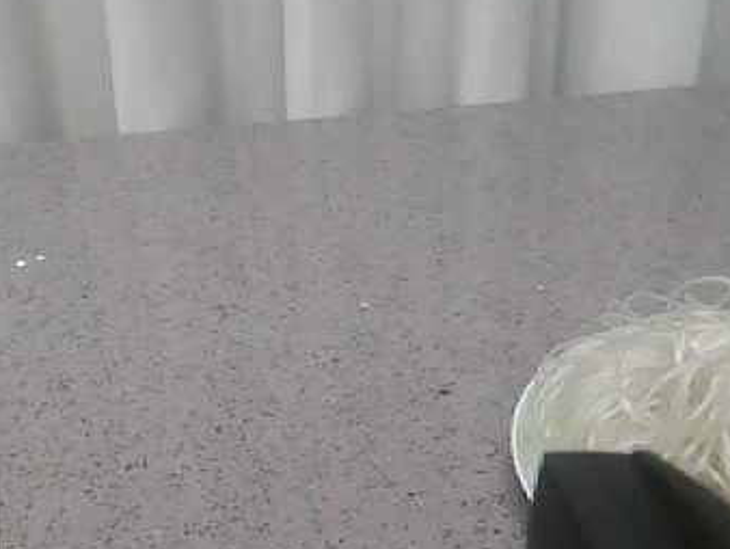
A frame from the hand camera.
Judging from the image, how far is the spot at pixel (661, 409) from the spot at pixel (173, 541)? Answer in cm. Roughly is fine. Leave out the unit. 19
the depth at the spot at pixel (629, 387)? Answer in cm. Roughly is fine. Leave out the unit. 41
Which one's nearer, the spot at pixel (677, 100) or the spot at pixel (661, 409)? spot at pixel (661, 409)
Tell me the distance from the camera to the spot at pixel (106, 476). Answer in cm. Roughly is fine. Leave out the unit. 45
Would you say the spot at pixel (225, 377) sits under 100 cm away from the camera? Yep.
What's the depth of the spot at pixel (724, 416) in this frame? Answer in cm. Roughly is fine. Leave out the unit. 39
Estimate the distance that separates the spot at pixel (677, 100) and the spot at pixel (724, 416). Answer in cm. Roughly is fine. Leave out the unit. 45
